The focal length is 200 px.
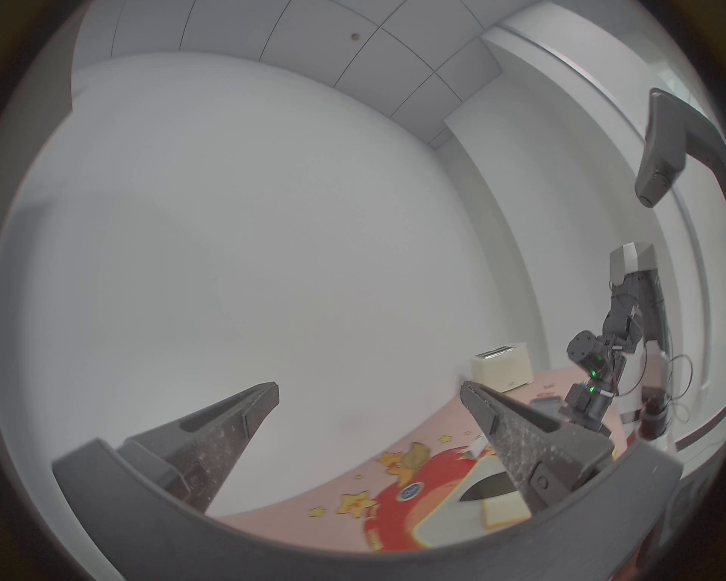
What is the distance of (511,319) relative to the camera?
4.457 feet

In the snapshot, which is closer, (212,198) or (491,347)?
(212,198)

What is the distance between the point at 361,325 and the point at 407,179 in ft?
3.366

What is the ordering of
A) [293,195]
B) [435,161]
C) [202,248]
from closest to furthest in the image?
[202,248] → [293,195] → [435,161]

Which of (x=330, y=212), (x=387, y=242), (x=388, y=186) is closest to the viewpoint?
(x=330, y=212)

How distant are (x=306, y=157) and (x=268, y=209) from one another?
1.129 ft

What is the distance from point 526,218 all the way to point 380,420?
157.3 cm

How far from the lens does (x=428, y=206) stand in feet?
3.884

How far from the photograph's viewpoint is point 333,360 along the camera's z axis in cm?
49.3

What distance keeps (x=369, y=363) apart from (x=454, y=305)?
1.997ft

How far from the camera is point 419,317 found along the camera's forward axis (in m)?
0.756

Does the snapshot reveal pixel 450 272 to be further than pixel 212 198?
Yes

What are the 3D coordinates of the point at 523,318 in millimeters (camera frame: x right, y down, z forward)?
(1234, 224, 1267)

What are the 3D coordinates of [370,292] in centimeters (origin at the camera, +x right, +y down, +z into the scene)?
(2.1, 1.0, 64.6)

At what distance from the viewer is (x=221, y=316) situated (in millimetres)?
367

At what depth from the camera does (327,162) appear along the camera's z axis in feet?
2.435

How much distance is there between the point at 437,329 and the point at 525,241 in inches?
41.59

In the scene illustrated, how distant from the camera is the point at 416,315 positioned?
29.49 inches

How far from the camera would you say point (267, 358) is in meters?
0.400

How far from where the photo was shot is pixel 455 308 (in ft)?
3.129

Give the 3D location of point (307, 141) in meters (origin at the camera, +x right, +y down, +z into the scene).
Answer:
(-0.245, -0.643, 0.720)

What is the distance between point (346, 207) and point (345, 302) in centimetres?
37.5
